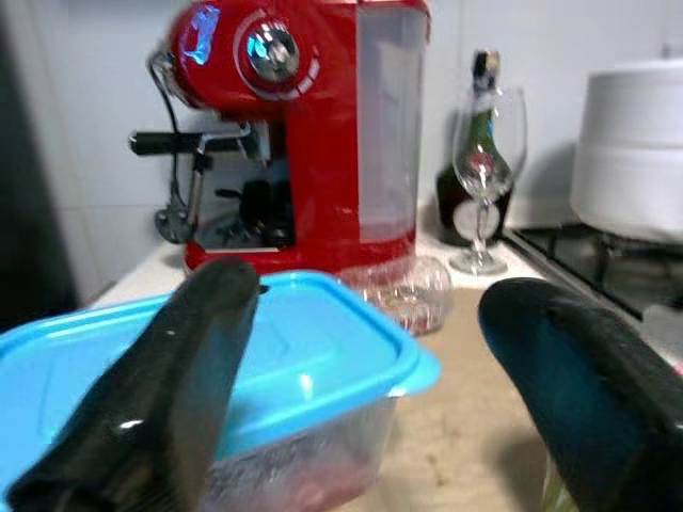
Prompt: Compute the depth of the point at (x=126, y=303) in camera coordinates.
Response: 9.3 inches

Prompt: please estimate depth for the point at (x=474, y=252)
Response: 20.3 inches

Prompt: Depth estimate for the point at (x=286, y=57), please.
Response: 14.5 inches

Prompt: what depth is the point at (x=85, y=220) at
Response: 25.5 inches

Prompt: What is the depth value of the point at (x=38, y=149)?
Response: 23.4 inches

